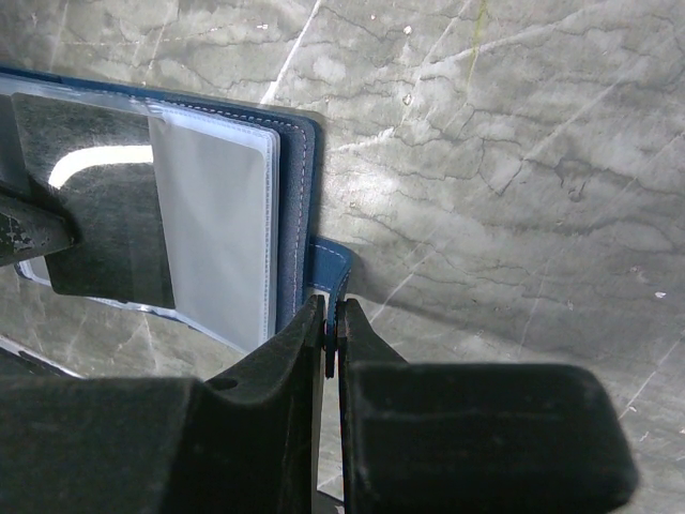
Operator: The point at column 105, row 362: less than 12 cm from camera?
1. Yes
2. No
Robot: 2
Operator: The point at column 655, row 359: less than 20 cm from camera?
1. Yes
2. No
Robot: 1
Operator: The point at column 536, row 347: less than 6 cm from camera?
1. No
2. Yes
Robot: 1
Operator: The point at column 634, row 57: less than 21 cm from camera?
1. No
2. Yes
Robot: 2
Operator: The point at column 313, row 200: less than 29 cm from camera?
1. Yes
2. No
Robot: 1
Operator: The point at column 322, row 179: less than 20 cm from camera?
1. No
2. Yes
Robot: 2
